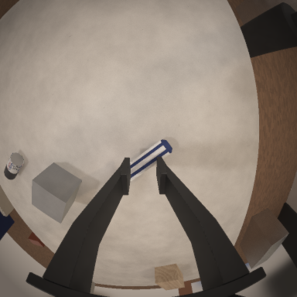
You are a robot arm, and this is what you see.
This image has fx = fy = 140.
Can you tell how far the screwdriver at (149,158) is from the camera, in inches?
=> 5
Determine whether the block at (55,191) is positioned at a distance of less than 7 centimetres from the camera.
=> No.
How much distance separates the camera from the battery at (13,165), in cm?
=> 13
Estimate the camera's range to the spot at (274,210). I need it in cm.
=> 146
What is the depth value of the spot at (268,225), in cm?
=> 116
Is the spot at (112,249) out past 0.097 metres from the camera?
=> Yes.
